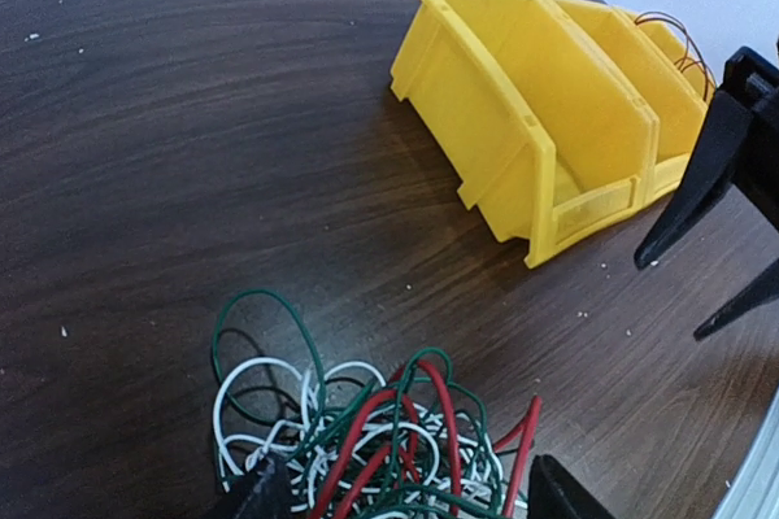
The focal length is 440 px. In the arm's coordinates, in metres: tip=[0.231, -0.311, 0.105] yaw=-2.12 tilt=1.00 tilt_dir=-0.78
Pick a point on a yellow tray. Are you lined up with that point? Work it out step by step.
Yellow tray: at (558, 107)
Going straight down, the gripper lands at: (354, 481)
Error right in the image ≈ 0.136 m
Error up in the image ≈ 0.244 m
Image right, in the arm's axes = (cos(yaw), sin(yaw)) = (cos(-2.12), sin(-2.12)) = (-0.522, -0.853)
Image up, in the arm's axes = (-sin(yaw), cos(yaw)) = (0.853, -0.522)
Move = error right × image right + error up × image up = 0.136 × (-0.522, -0.853) + 0.244 × (0.853, -0.522) = (0.137, -0.243) m
Target = tip + move = (0.231, -0.311) + (0.137, -0.243) = (0.368, -0.554) m
Distance to move = √(0.137² + (-0.243)²) = 0.279 m
Lined up (within 0.02 m)? 0.279 ≥ 0.02, so no
